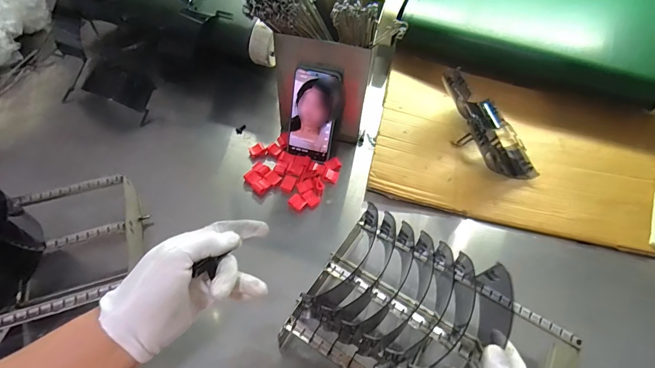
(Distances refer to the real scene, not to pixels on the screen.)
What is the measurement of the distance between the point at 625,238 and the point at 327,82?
53.2 cm

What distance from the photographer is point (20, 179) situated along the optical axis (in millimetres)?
608

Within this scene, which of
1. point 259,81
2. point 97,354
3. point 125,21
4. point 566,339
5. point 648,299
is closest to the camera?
point 97,354

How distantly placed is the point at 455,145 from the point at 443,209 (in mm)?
146

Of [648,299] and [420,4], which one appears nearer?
[648,299]

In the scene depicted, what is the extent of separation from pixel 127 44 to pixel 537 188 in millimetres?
792

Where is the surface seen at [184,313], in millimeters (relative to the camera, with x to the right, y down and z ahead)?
(-121, 110, 308)

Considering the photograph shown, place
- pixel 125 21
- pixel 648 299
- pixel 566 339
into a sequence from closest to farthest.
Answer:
pixel 566 339 → pixel 648 299 → pixel 125 21

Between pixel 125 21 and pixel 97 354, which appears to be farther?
pixel 125 21

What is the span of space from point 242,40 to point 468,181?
53.0 centimetres

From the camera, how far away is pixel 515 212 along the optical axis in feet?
1.98

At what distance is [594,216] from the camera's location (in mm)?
598

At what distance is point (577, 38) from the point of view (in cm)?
72.0

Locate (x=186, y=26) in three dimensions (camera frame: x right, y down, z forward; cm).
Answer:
(-26.7, -29.9, 69.0)

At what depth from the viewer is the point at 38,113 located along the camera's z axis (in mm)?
722

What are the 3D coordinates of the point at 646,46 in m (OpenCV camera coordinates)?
(0.603, -0.261, 0.688)

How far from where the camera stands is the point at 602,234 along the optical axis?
0.58 metres

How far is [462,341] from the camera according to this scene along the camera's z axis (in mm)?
419

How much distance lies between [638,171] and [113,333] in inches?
32.19

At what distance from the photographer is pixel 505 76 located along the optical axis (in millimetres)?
751

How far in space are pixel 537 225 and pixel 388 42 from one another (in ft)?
1.54

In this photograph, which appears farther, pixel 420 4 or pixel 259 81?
pixel 259 81

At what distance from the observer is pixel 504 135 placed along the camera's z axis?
27.58 inches
